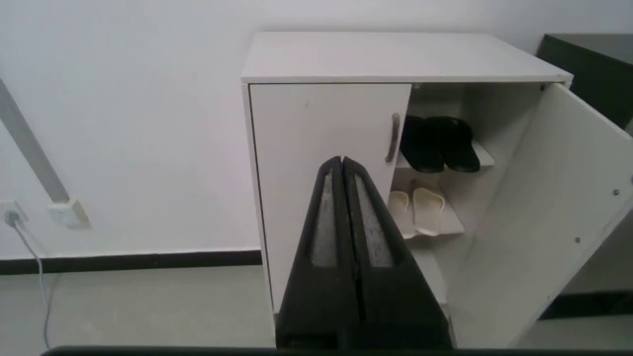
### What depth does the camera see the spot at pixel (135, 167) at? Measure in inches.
36.2 in

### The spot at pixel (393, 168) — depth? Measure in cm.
62.1 cm

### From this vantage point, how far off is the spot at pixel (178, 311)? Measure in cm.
105.4 cm

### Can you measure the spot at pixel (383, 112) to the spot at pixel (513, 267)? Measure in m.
0.473 m

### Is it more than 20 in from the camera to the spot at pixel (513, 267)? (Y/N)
Y

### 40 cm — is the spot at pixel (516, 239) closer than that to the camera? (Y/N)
N

